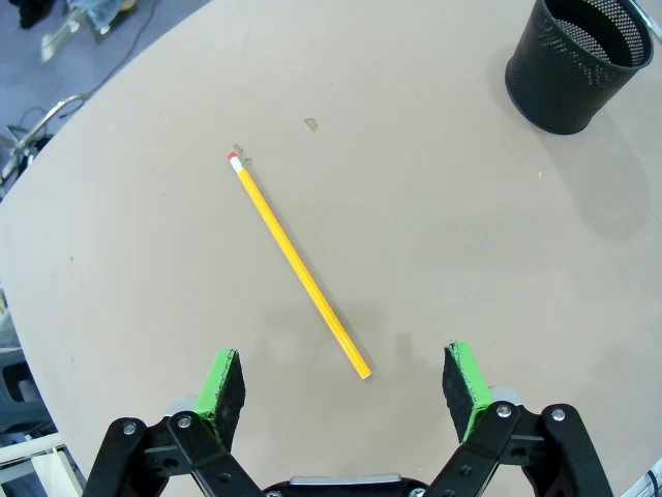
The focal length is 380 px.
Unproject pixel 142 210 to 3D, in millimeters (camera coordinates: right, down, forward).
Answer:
(-154, -35, 280)

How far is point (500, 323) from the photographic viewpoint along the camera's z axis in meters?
0.230

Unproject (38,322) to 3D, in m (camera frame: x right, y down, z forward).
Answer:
(-0.293, 0.069, 0.291)

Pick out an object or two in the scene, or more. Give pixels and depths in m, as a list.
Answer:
- yellow pencil (301,271): 0.248 m

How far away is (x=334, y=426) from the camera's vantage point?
24.0cm

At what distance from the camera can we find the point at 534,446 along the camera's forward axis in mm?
87

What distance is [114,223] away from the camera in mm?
284

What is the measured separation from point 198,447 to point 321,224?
0.616 feet

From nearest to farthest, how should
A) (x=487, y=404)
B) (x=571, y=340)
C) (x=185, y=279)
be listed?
(x=487, y=404) → (x=571, y=340) → (x=185, y=279)

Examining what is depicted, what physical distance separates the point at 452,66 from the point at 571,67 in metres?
0.108

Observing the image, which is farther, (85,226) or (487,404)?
(85,226)

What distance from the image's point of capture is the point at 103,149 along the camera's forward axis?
0.295 metres

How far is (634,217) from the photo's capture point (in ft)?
0.719

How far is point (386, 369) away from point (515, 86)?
0.723 feet

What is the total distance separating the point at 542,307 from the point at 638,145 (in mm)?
165

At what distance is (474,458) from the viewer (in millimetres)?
77

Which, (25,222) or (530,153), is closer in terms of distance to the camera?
(530,153)

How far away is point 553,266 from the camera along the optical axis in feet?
0.746
